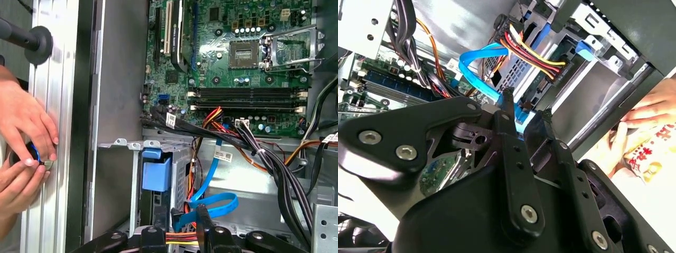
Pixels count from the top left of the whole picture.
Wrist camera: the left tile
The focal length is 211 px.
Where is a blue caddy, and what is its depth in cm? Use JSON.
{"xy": [157, 172], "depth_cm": 19.8}
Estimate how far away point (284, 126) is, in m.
0.291
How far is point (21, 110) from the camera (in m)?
0.406
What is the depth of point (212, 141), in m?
0.332
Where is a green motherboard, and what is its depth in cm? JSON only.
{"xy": [233, 63], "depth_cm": 31.2}
